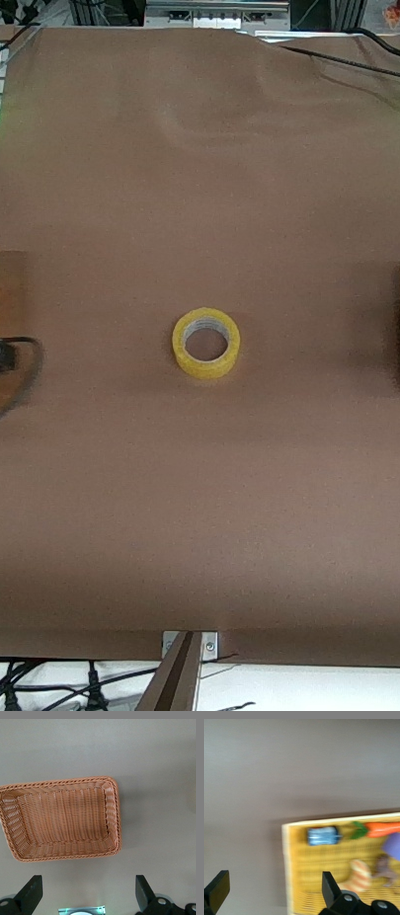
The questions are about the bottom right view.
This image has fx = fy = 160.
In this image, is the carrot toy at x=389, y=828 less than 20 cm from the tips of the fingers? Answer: No.
